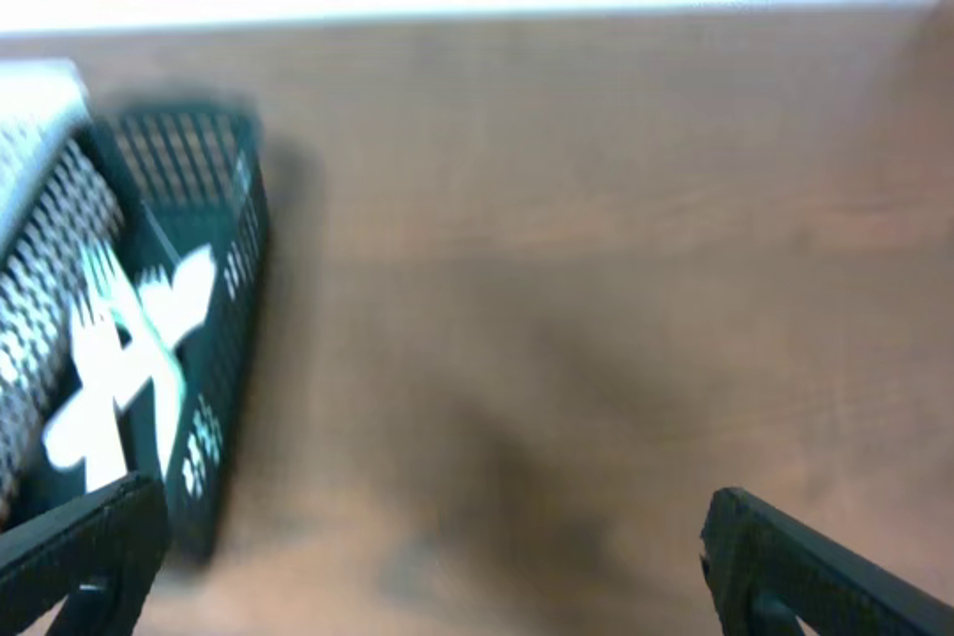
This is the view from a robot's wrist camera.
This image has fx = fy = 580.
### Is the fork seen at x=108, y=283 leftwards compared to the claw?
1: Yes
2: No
1

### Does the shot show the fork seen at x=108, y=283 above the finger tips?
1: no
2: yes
2

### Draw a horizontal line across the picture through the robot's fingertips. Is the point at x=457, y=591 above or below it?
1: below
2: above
1

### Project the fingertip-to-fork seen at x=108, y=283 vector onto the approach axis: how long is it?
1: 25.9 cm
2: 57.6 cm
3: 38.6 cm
1

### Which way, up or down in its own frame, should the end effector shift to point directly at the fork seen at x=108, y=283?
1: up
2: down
2

